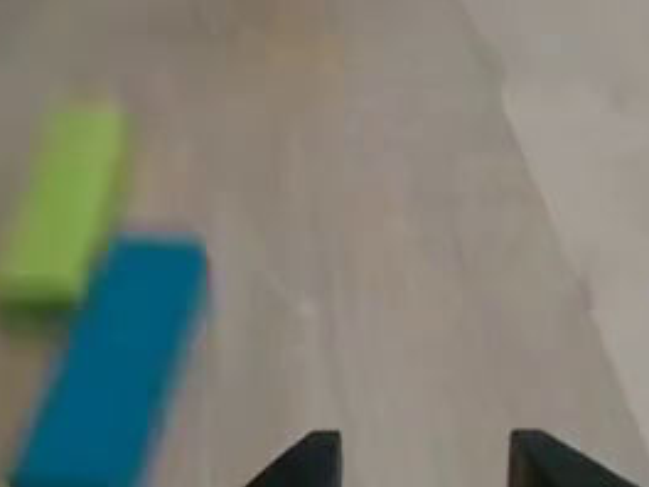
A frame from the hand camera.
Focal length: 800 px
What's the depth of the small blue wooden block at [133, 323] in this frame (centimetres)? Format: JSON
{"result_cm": 19.0}
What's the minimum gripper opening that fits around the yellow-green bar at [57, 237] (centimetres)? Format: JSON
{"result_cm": 2.5}
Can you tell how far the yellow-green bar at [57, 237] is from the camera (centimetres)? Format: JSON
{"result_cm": 20.9}
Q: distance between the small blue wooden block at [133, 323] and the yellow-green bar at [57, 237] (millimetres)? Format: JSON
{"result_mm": 39}
